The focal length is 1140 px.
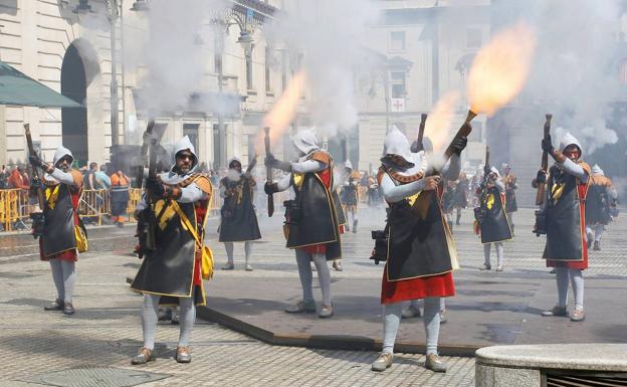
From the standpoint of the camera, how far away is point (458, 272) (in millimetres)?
16688

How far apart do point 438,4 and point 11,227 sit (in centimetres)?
1111

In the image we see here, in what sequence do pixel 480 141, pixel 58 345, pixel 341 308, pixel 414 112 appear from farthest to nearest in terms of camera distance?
pixel 480 141 → pixel 414 112 → pixel 341 308 → pixel 58 345

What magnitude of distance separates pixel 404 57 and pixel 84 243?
55.3ft

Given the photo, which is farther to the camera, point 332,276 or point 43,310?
point 332,276

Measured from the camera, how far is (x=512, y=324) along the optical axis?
1080 centimetres

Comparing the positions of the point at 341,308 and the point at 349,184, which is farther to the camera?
the point at 349,184

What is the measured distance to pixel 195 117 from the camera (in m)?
22.5

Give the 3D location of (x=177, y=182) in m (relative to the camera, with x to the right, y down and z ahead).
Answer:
(-1.13, -0.09, 9.48)

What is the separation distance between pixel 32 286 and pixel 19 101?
1279 cm

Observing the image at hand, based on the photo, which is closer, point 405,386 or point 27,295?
point 405,386

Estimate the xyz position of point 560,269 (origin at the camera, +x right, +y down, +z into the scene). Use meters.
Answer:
(2.50, 0.77, 11.51)

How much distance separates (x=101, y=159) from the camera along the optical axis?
33.8m

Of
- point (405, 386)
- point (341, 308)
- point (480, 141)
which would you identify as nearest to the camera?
point (405, 386)

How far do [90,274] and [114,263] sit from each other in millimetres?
1565

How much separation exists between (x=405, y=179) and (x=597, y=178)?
526 inches

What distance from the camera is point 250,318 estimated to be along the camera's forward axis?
11.3m

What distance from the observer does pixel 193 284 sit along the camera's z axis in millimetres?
9562

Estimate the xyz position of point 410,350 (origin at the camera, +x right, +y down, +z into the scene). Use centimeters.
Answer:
(84, 135, 982)

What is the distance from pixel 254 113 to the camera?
2505 cm

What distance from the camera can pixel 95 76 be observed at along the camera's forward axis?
30.2 metres

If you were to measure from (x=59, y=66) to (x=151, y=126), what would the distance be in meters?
23.2

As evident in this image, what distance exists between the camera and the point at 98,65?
28703 mm
